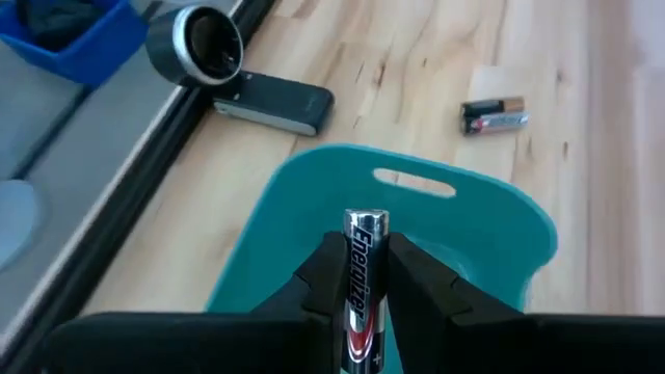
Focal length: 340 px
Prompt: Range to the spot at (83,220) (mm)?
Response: 262 mm or so.

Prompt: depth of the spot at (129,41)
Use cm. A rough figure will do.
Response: That's 168 cm.

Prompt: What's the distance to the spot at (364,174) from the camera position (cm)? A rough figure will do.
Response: The depth is 20 cm.

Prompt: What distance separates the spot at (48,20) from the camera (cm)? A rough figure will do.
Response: I'd say 162 cm.

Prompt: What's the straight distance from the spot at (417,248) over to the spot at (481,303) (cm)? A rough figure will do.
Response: I get 3 cm.

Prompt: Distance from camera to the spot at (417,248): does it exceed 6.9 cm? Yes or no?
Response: Yes.

